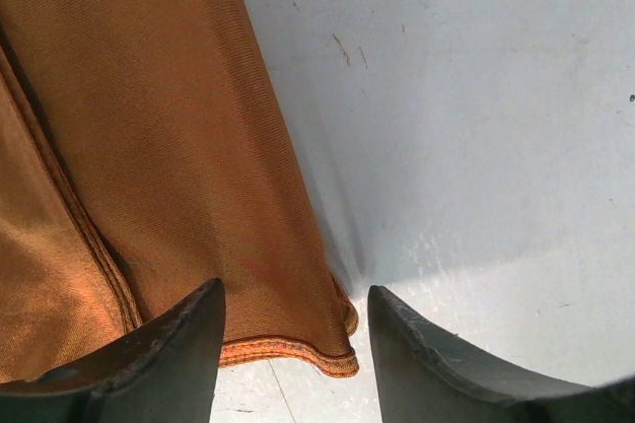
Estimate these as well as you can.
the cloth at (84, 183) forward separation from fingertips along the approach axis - 1.1 in.
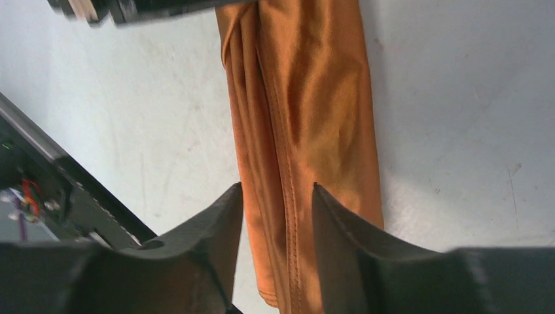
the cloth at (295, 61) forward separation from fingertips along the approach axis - 2.4 in.
